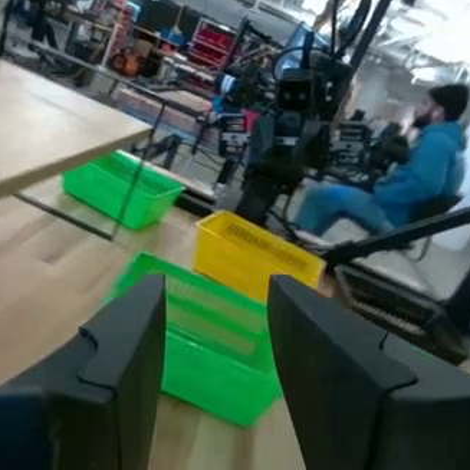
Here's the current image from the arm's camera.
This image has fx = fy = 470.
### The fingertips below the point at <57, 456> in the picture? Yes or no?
no

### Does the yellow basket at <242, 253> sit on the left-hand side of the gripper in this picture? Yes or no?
no

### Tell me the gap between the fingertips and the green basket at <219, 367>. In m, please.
about 0.245 m

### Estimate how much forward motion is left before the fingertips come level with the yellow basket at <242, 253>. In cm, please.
about 39.9 cm

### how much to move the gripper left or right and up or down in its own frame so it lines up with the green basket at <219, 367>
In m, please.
right: 0.015 m, then down: 0.163 m

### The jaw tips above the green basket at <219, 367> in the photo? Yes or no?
yes

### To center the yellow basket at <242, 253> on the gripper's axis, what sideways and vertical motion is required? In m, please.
right: 0.057 m, then down: 0.172 m

